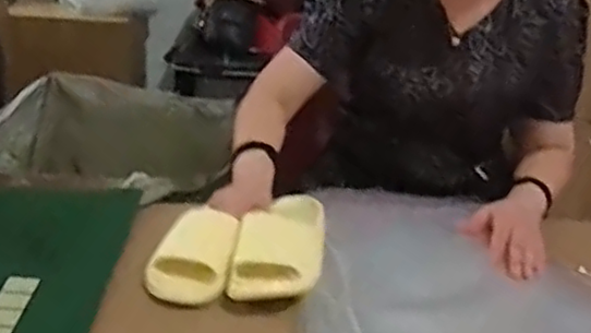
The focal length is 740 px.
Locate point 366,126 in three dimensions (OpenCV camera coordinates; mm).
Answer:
(114, -65, 1194)

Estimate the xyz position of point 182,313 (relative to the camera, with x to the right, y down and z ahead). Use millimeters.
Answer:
(-127, 166, 823)

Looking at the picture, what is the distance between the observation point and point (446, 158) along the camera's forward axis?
3.715ft

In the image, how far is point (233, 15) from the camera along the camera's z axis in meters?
2.25

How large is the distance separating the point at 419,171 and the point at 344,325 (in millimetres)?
415

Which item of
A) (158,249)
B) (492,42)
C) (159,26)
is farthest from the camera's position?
(159,26)

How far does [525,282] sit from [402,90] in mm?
359

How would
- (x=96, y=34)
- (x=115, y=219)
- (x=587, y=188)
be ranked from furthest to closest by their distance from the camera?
(x=96, y=34) > (x=587, y=188) > (x=115, y=219)

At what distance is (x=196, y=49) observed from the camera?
88.08 inches

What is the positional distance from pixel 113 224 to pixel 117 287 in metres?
0.13

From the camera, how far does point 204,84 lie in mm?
2208

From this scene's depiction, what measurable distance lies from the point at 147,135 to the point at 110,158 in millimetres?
82

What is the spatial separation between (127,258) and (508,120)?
605 mm

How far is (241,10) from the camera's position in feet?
7.40

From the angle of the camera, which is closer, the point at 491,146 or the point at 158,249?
the point at 158,249

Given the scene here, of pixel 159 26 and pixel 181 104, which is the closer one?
pixel 181 104

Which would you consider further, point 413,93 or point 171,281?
point 413,93

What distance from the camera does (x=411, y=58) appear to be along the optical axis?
1118 millimetres

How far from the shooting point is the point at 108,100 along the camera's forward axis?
1.39m

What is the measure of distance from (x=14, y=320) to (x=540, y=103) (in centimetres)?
79.9

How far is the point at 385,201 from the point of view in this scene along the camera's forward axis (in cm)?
108.5

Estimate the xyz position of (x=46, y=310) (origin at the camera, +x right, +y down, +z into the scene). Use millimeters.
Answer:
(-280, 162, 811)

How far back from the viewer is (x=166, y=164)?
4.547 ft
